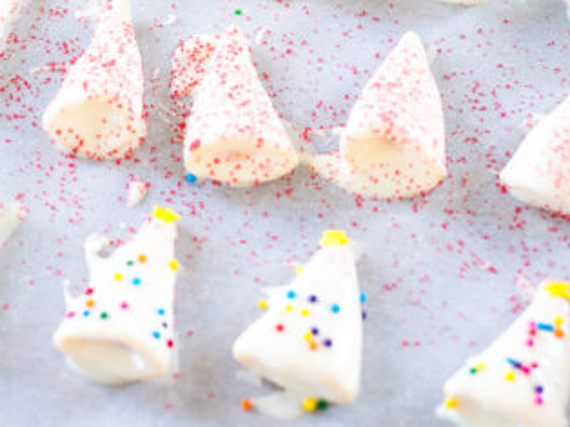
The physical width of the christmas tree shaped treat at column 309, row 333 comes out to 0.8 inches.
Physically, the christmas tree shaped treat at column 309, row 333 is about 1.4 inches in length.
